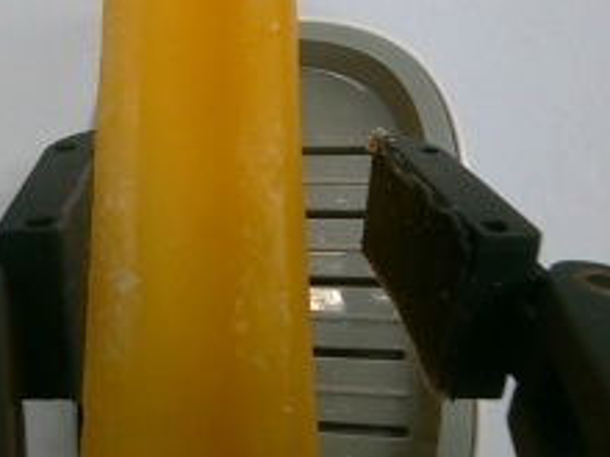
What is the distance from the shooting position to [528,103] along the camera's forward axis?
21.9 centimetres

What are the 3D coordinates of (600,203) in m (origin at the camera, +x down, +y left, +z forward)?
(-0.009, -0.097, 0.219)

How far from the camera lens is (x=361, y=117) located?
150mm

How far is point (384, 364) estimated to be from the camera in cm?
12.7

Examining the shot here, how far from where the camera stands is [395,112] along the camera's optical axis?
0.147 m

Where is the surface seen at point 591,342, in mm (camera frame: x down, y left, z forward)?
(12, -29, 69)

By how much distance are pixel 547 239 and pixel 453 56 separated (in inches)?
2.68

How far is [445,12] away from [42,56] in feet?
0.454

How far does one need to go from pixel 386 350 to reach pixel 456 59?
0.125 meters

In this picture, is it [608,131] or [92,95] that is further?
[608,131]

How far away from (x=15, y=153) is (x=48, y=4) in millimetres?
52

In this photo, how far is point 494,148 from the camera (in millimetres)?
212

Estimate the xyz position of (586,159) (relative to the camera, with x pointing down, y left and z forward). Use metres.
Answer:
(-0.024, -0.094, 0.221)

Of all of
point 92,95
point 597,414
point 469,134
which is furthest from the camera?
point 469,134

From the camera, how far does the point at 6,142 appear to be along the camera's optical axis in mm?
168

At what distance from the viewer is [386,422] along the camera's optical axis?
124mm

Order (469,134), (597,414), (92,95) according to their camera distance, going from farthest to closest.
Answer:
(469,134) > (92,95) > (597,414)

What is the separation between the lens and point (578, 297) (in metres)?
0.075

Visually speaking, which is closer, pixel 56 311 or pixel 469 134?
pixel 56 311

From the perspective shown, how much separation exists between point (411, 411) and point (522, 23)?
16.0 cm

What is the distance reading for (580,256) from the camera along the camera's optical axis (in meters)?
0.212

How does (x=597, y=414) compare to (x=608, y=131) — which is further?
(x=608, y=131)

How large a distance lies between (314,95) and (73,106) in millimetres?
77
